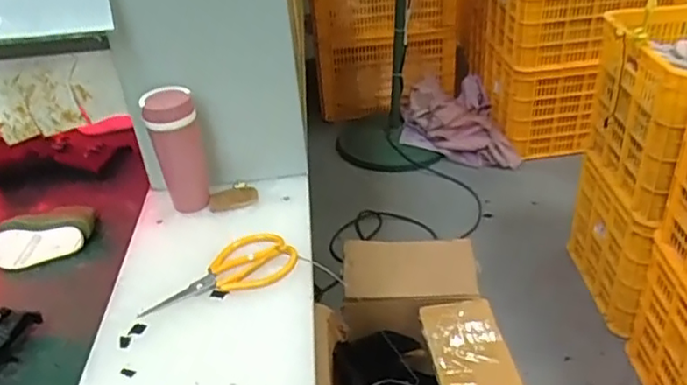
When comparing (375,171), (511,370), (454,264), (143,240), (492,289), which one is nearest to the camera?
(143,240)

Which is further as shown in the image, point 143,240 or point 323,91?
point 323,91

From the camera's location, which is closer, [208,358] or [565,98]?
[208,358]

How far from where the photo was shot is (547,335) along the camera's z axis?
5.469ft

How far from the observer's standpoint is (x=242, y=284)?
29.44 inches

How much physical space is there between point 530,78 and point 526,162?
0.33 meters

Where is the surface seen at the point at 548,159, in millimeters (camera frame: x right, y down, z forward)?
(827, -133, 2538)

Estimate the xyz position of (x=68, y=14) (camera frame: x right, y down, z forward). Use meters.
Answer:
(-0.338, -0.219, 0.772)

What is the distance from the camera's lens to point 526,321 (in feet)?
5.59

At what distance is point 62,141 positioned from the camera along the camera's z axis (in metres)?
1.12

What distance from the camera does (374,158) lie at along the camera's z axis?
8.249 ft

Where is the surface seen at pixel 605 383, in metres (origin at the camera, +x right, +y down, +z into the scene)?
(0.646, 0.471, 1.546)

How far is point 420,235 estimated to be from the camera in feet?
7.11

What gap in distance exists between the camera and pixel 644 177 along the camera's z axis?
1463 mm

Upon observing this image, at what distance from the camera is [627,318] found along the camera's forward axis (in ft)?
5.34

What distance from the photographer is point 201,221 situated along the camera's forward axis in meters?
0.88

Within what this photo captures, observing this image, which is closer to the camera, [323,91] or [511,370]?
[511,370]

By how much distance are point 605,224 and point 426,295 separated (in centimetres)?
64.0

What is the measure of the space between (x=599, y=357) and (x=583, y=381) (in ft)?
0.26

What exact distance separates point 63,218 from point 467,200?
163.8 cm

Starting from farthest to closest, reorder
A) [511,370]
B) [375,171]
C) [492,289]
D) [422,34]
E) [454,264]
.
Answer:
[422,34] → [375,171] → [492,289] → [454,264] → [511,370]

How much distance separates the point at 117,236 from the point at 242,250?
0.26 meters

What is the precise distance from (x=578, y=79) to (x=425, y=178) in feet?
2.44
